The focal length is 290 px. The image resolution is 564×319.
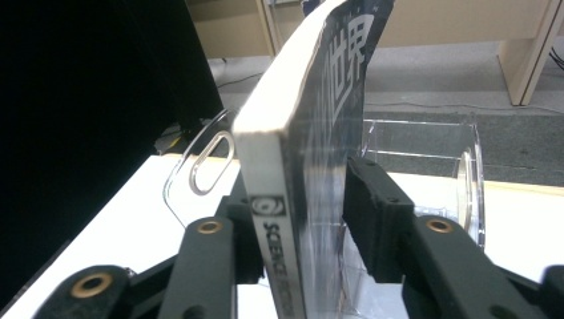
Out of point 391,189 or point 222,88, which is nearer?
point 391,189

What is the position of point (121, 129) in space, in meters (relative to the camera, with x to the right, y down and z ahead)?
(-0.746, -0.143, 1.343)

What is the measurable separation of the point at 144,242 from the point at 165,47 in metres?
1.131

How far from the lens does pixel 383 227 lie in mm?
75

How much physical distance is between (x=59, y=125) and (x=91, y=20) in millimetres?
438

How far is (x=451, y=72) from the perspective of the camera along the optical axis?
168.8 cm

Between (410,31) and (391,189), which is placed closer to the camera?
(391,189)

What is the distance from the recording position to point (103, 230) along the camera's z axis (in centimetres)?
43.3

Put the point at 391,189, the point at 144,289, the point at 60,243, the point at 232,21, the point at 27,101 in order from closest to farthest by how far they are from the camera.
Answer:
1. the point at 144,289
2. the point at 391,189
3. the point at 27,101
4. the point at 60,243
5. the point at 232,21

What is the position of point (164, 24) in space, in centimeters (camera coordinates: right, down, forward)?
(-50.0, -57.8, 122.4)

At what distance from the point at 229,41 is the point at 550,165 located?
5.171 ft

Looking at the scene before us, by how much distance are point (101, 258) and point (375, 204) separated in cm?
43.7

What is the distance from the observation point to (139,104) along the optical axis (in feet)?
4.617

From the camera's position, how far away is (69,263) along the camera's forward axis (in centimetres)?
39.9

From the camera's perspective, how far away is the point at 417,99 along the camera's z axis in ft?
5.152

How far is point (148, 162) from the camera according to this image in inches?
21.22

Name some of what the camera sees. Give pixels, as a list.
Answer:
- clear acrylic rack (427,140)
- thick magazine (293,133)

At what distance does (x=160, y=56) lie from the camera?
1315 millimetres
